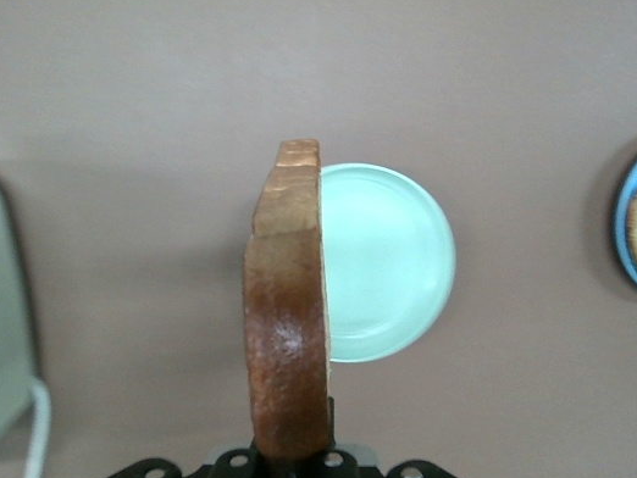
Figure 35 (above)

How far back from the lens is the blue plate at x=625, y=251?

The camera is 0.483 metres from the blue plate at x=625, y=251.

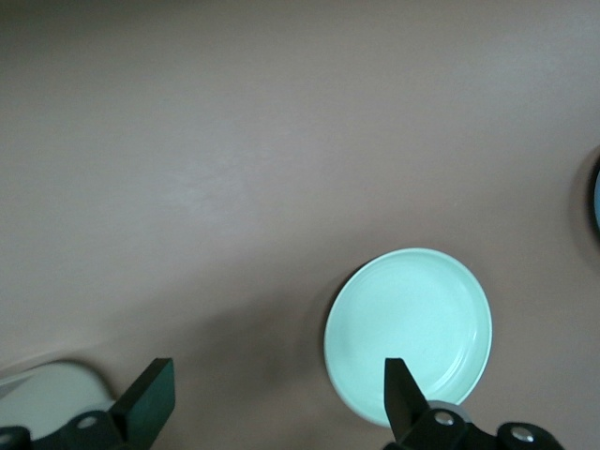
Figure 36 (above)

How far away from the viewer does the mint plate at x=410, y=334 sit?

Roughly 0.419 metres from the viewpoint.

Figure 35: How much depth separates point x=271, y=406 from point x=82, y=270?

Point x=82, y=270 is 0.354 metres farther back.

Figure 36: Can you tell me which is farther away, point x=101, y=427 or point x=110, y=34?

Point x=110, y=34, it's more distant.

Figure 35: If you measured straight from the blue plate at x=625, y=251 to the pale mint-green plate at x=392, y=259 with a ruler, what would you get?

Close to 0.245 metres.

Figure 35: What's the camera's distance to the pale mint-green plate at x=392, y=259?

It's roughly 0.484 metres from the lens.

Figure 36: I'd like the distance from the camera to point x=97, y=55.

Somewhere near 0.363 metres.

